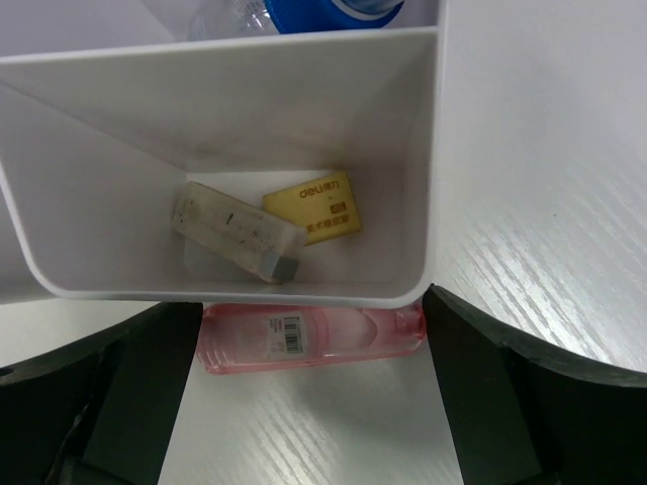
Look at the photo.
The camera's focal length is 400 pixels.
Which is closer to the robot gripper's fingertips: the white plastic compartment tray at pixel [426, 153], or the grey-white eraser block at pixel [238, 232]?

The grey-white eraser block

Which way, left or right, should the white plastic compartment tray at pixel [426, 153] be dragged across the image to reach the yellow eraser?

Left

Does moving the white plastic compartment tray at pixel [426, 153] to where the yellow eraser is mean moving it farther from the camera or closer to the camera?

Farther

